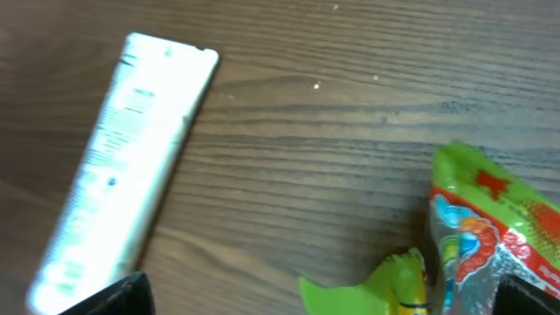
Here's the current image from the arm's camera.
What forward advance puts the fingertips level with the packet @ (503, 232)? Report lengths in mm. approximately 59 mm
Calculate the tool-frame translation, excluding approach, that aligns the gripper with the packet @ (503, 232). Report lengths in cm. right by 7.5 cm / down by 2.3 cm
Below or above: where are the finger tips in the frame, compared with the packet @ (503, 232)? below
